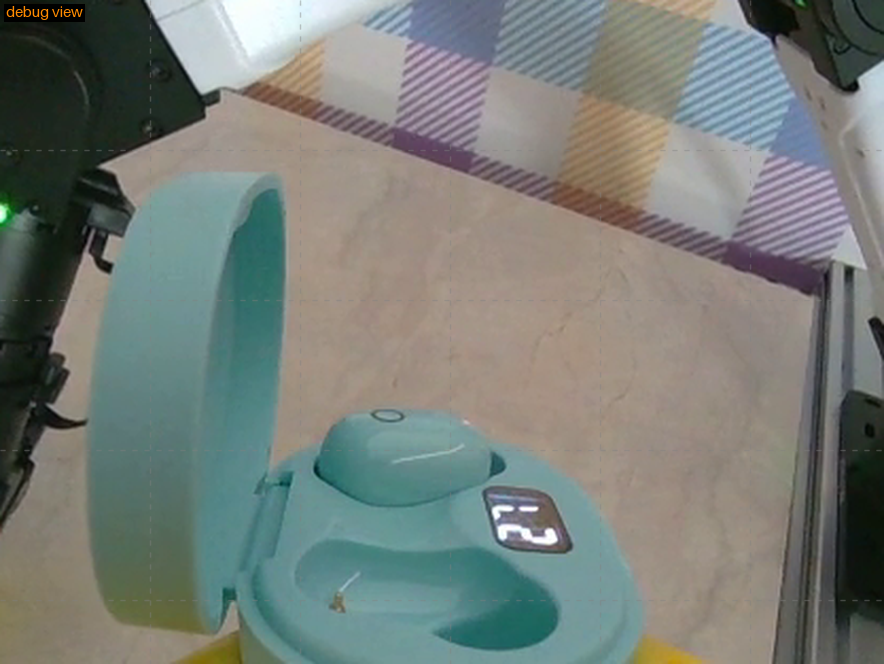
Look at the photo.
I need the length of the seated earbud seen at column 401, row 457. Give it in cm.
2.0 centimetres
